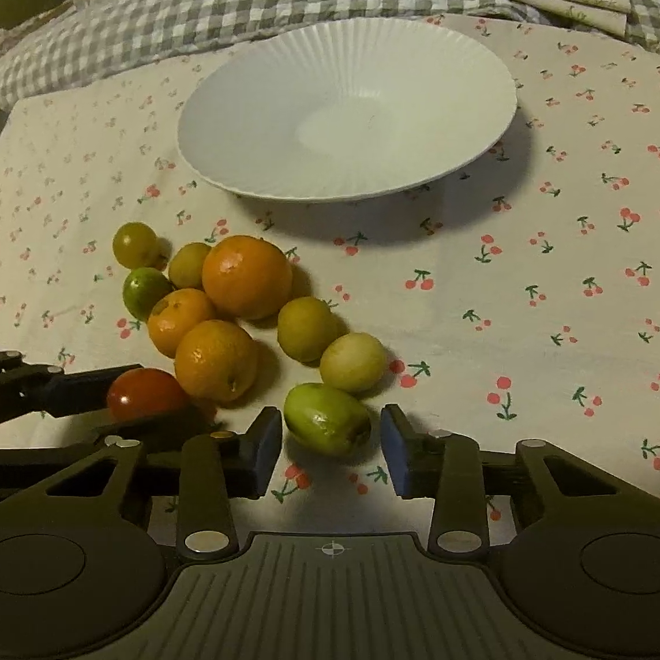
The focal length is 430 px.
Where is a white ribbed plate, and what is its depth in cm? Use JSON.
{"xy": [357, 107], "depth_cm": 28.0}
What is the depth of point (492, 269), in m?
0.200
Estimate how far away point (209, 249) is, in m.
0.217
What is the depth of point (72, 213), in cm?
29.2
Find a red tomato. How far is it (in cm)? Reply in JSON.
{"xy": [136, 393], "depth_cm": 16.4}
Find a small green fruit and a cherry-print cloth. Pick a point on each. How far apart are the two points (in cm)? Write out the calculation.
Small green fruit: pixel (325, 419), depth ≈ 15.6 cm
Cherry-print cloth: pixel (578, 292), depth ≈ 18.3 cm
Gap in the image plane ≈ 13.0 cm
Depth gap = 18.3 − 15.6 = 2.7 cm
Distance = √(gap in the image plane² + depth gap²) = √(13.0² + 2.7²) = 13.3 cm
